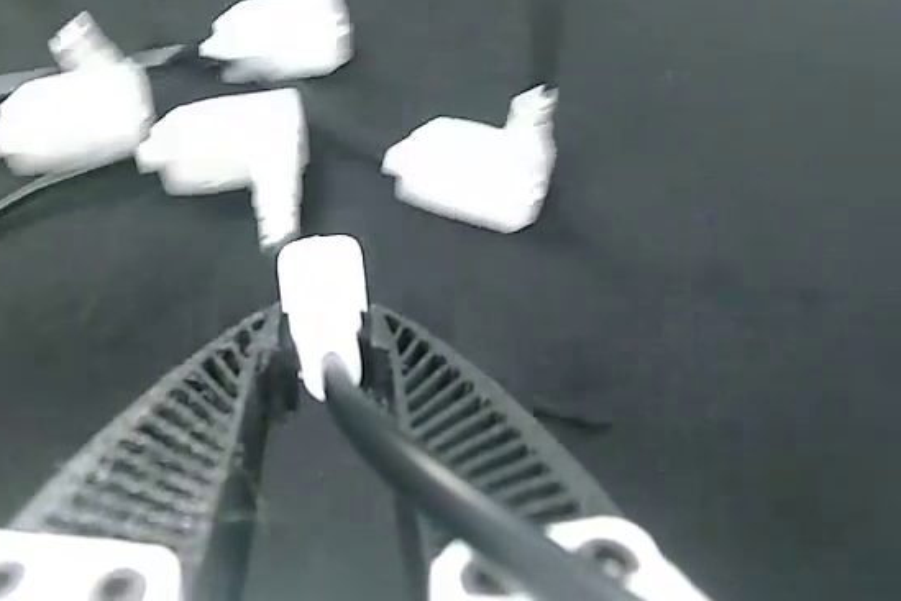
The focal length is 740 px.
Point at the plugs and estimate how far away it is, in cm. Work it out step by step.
Position in the image: (233, 142)
Endpoints: (163, 184), (304, 166)
Size in the image = sqrt((304 - 163)^2 + (184 - 166)^2) = 142 px
True size ≈ 5.3 cm
Distance = focal length * true size / size in the image = 740 * 5.3 / 142 = 27.6 cm
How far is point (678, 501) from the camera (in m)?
0.227
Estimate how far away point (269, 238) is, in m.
0.267
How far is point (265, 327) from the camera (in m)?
0.118
